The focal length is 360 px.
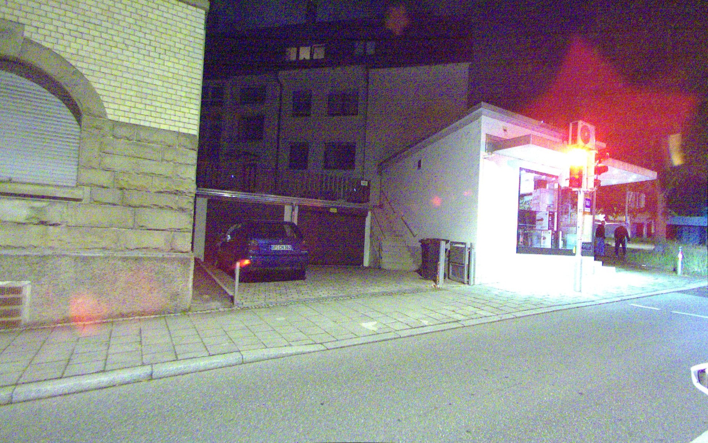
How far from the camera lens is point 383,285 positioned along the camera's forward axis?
8.01 metres

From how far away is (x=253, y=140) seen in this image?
63.2ft

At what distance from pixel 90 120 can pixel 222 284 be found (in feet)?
12.4

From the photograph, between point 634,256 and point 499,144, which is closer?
point 499,144

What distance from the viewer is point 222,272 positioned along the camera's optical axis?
9173 millimetres

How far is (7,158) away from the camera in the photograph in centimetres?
473

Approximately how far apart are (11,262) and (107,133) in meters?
1.95

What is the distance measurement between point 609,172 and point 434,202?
5.35m

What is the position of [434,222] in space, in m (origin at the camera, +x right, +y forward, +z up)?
(2.37, 11.04, 0.06)

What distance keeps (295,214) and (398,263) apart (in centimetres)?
398

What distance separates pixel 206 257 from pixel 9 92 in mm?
7671

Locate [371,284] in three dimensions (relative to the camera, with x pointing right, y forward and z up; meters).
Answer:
(0.34, 8.19, -1.30)

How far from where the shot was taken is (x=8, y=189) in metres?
4.54

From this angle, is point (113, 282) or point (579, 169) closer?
point (113, 282)

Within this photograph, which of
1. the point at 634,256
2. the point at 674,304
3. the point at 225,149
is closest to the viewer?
the point at 674,304

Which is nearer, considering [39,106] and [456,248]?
[39,106]

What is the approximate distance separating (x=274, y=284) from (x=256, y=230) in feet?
4.02

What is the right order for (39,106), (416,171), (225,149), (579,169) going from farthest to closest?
1. (225,149)
2. (416,171)
3. (579,169)
4. (39,106)

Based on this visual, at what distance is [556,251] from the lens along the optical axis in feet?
34.8

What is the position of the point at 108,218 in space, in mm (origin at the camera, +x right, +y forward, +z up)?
(-3458, 5069, 76)

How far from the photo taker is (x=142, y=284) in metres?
5.24

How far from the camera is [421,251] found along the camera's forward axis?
9943mm

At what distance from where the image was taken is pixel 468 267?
8.87m
